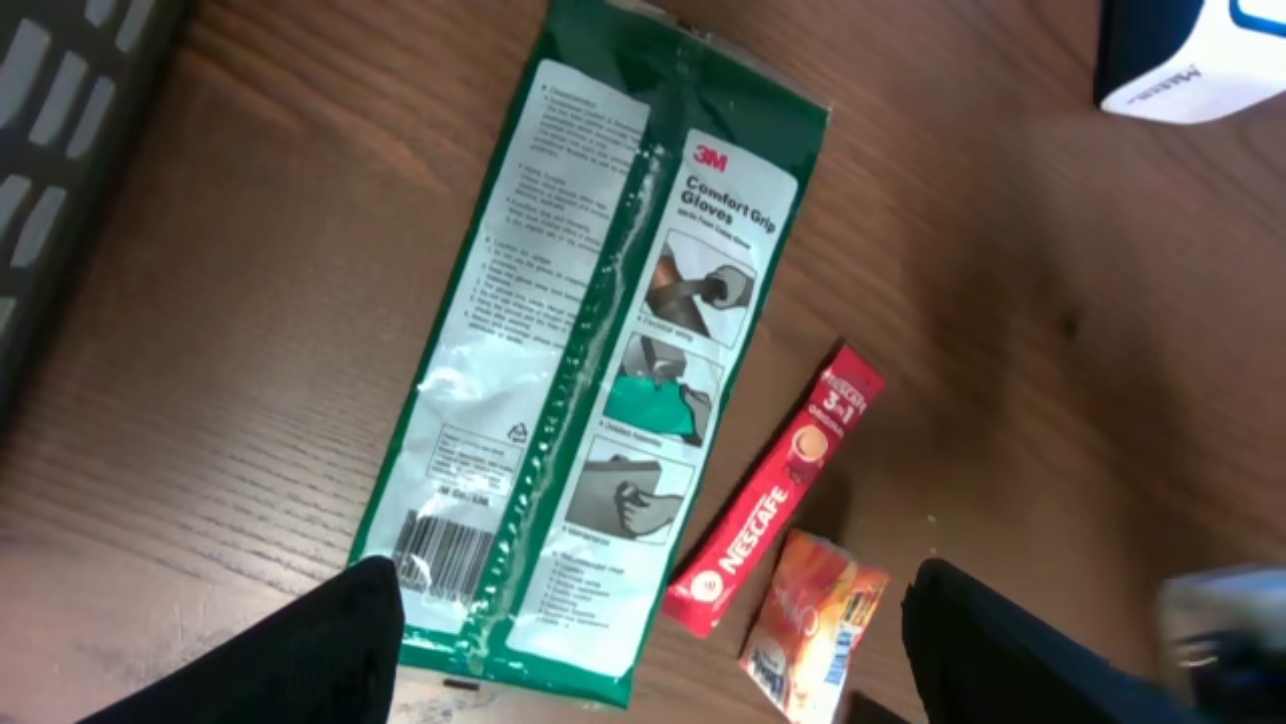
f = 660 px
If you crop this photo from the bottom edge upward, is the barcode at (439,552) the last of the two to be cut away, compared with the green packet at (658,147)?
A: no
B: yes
A

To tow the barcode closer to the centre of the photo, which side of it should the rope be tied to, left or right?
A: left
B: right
B

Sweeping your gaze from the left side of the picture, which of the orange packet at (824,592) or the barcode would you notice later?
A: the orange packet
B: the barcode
A

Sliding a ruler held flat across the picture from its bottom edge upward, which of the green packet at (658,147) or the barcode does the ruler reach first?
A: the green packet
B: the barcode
B

